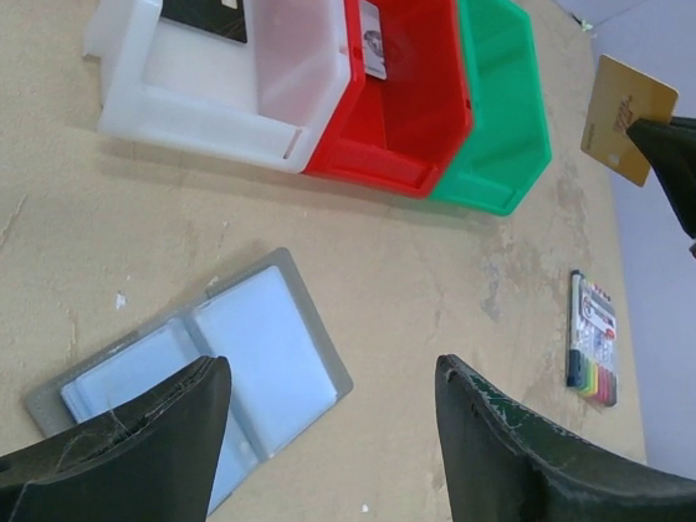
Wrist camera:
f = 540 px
direct distance the multicoloured marker pack seen at (594, 358)–the grey card holder seen at (260, 348) = 45.8 cm
nearer of the point at (116, 465) and the gold credit card seen at (630, 119) = the point at (116, 465)
nearer the camera, the point at (11, 286) or the multicoloured marker pack seen at (594, 358) = the point at (11, 286)
the point at (639, 102) observed depth = 32.2 cm
